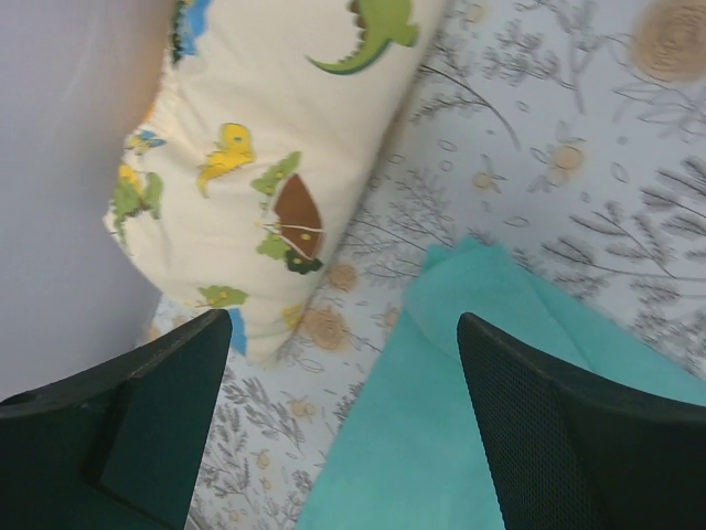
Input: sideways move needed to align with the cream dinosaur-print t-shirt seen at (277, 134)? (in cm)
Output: Left by 3.7cm
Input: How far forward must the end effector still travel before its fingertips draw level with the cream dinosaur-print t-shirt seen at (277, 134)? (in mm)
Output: Approximately 134mm
